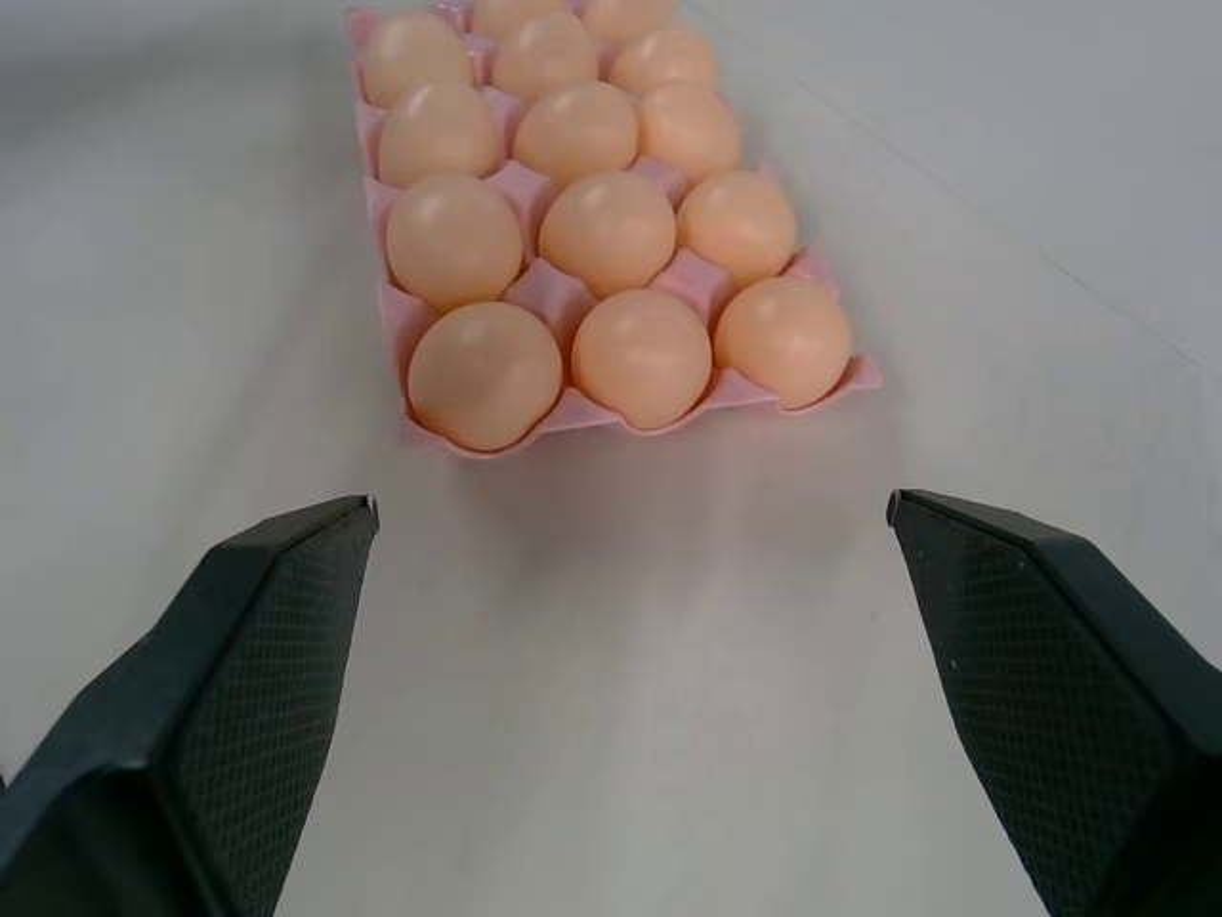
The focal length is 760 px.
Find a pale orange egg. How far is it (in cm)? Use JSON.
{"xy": [485, 371], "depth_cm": 18.3}
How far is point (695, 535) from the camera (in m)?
0.207
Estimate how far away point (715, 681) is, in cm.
17.8
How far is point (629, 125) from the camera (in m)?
0.236
